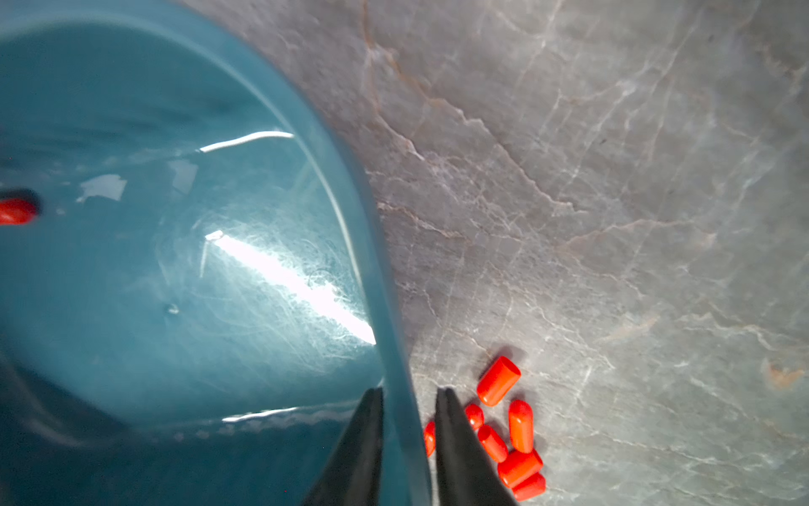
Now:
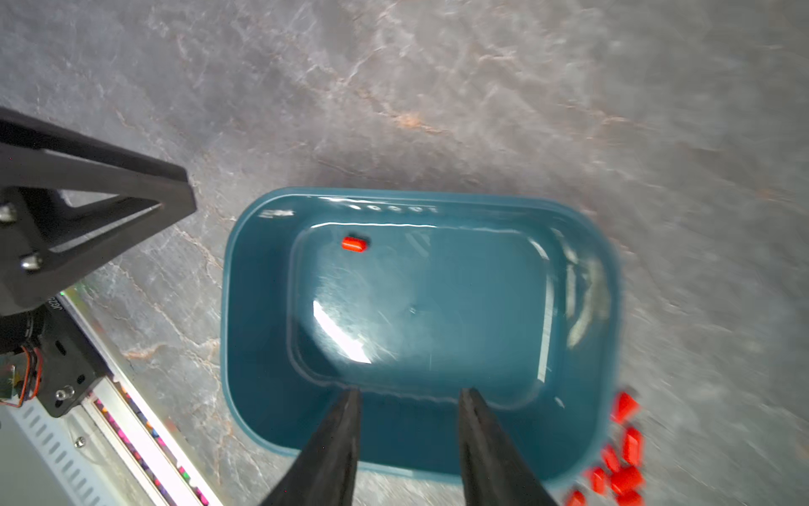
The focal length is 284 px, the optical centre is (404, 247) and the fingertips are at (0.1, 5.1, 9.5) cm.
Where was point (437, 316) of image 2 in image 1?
[208, 310]
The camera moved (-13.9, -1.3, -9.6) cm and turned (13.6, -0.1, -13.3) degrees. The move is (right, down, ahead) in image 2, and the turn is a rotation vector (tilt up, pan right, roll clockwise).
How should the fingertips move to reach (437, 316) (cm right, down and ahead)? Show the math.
Same point in image 1: (208, 310)
Lens distortion: small
Without the rotation = (208, 310) rotated by (-13.6, 0.1, 13.3) degrees = (178, 333)
Disparity in x = 178 − 437 = -259 px
Pixels from centre = 178 − 404 = -226 px
Depth = (focal length × move right − pixels from centre × move ahead) / disparity = (284 × (-13.9) − (-226) × (-9.6)) / (-259) = (-3947.6 − 2169.6) / (-259) = -6117.2 / (-259) = 23.6 cm
Right of the camera ≈ 2.7 cm
Down from the camera ≈ 5.3 cm
Offset = (right, down, depth) − fingertips = (2.7, 5.3, 23.6) − (0.1, 5.1, 9.5) = (2.6, 0.2, 14.1) cm
Between the fingers? no
